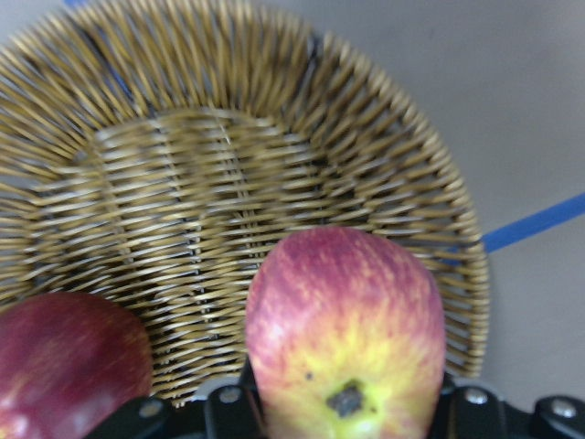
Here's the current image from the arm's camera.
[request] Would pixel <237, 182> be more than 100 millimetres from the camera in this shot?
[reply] yep
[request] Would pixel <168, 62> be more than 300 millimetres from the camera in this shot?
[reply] nope
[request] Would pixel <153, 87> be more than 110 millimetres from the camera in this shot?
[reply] yep
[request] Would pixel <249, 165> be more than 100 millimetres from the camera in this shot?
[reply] yep
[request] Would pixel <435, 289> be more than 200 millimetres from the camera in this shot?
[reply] nope
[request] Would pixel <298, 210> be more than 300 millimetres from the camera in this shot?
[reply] nope
